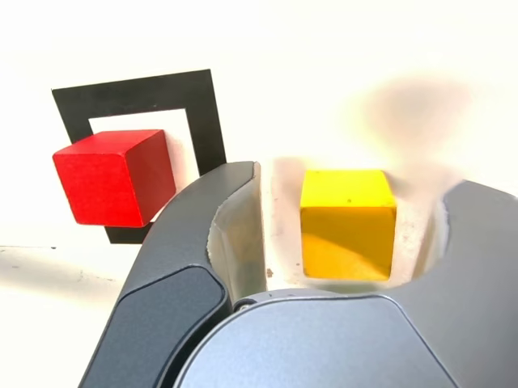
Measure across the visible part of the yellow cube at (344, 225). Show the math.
Physical size ≈ 3.8 cm
Endpoints: (301, 225), (394, 225)
Size in pixels = 394 - 301 = 93 px
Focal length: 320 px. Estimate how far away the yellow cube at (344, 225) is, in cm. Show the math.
Depth = focal length · physical size / size in pixels = 320 · 3.8 / 93 = 13.1 cm
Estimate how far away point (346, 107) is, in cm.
15.4
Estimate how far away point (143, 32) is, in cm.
15.6
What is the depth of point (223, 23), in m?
0.148
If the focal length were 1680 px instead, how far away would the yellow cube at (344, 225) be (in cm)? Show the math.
Depth = focal length · physical size / size in pixels = 1680 · 3.8 / 93 = 68.6 cm
